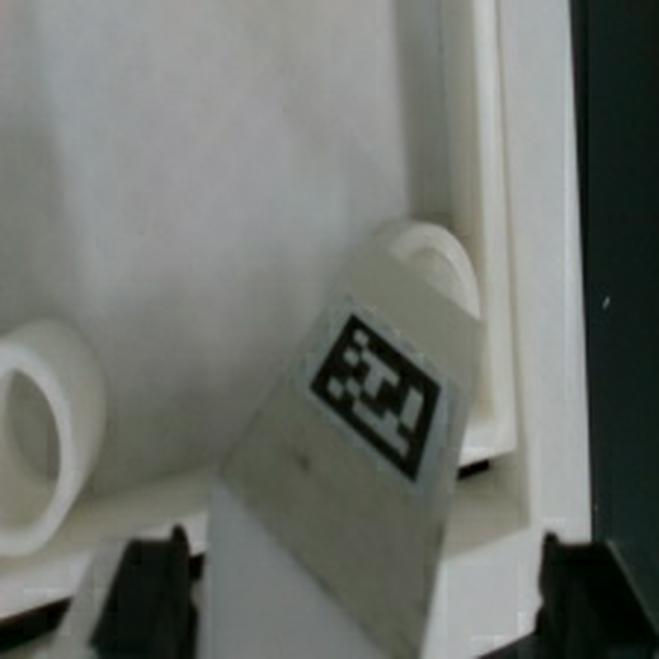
the spot at pixel (569, 133) camera distance - 0.13 metres
camera-to-spot at pixel (554, 483) distance - 0.14 metres
the spot at pixel (86, 36) depth - 0.14 metres
